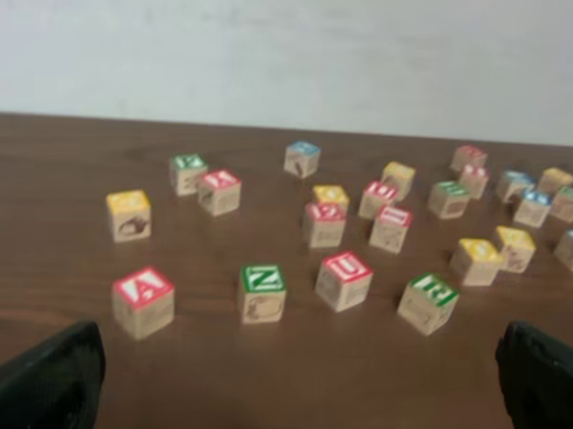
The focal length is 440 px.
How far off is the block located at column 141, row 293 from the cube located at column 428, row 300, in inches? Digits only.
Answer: 8.0
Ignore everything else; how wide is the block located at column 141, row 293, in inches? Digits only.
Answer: 1.8
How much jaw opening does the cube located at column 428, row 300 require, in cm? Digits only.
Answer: 3.8
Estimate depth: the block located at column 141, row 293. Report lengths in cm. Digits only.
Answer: 28.7
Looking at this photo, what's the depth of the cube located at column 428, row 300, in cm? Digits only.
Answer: 32.6
